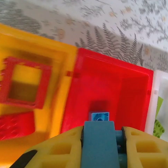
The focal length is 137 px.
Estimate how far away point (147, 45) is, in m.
0.301
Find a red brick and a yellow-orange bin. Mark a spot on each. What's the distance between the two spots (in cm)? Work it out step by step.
Red brick: at (14, 126), depth ≈ 18.9 cm
Yellow-orange bin: at (62, 56), depth ≈ 17.2 cm
Offset in the image plane ≈ 11.9 cm
Depth offset = 18.9 − 17.2 = 1.7 cm
Straight-line distance = √(offset in the image plane² + depth offset²) = √(11.9² + 1.7²) = 12.0 cm
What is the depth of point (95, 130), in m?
0.075
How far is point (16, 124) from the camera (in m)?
0.190
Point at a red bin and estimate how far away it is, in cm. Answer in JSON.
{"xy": [110, 80], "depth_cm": 26.3}
